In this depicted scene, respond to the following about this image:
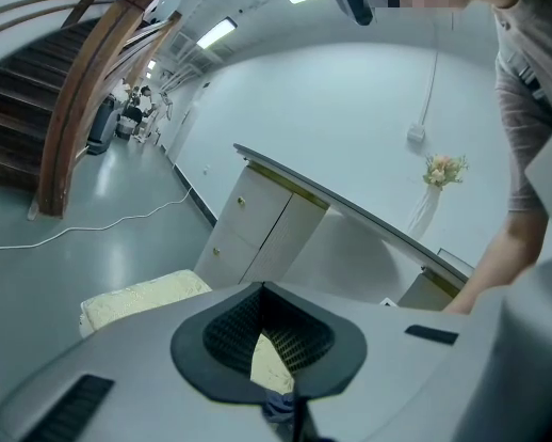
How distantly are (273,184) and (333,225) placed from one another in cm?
44.2

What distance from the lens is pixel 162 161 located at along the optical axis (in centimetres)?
229.4

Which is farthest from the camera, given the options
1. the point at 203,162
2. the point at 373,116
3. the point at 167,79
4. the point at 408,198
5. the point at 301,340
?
the point at 167,79

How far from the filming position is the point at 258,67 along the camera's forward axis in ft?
4.960

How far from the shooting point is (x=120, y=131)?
1904 millimetres

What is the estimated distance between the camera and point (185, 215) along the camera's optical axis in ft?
4.480

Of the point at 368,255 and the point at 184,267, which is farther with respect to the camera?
the point at 184,267

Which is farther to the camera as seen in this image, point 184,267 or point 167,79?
point 167,79

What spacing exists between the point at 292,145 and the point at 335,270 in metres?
0.878

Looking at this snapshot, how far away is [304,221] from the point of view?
0.539 m

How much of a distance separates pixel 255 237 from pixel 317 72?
4.909 ft

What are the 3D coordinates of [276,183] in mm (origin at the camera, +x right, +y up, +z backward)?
(2, 120, -500)

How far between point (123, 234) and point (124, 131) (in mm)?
2852

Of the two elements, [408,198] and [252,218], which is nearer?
[252,218]

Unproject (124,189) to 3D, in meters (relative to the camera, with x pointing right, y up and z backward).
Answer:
(-1.300, 0.246, -1.022)

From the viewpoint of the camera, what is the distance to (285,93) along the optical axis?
1213mm

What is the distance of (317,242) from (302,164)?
53.4 cm

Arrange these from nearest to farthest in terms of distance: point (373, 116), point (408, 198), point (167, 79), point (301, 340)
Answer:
point (301, 340), point (408, 198), point (373, 116), point (167, 79)

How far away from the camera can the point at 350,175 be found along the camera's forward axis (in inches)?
33.92

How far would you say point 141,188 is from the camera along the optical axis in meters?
1.213

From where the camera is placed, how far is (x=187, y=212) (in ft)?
4.620

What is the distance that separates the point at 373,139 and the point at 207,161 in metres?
1.708

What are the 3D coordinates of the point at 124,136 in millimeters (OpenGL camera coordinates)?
(-2836, 1551, -2007)
